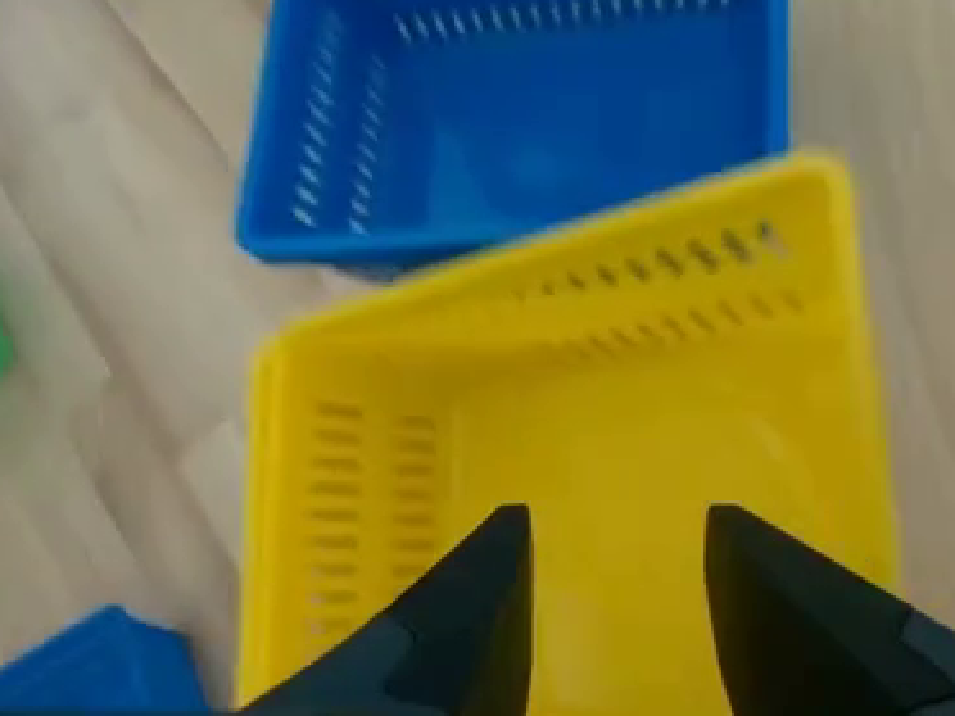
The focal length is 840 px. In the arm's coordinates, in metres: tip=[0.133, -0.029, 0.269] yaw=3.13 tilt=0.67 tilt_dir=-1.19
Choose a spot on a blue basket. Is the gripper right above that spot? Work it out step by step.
Blue basket: at (524, 70)
Spot straight below the gripper: (758, 588)
Offset right in the image ~ -0.061 m
Offset up in the image ~ 0.170 m
Image right, in the arm's axes = (cos(yaw), sin(yaw)) = (cos(3.13), sin(3.13)) = (-1.000, 0.012)
Image up, in the arm's axes = (-sin(yaw), cos(yaw)) = (-0.012, -1.000)
Move = offset right * image right + offset up * image up = -0.061 * (-1.000, 0.012) + 0.170 * (-0.012, -1.000) = (0.059, -0.171) m
Goal = tip + move = (0.133, -0.029) + (0.059, -0.171) = (0.192, -0.200) m
Length of the move = sqrt(0.059**2 + (-0.171)**2) = 0.181 m
Lined up (within 0.02 m)? 0.181 >= 0.02, so no
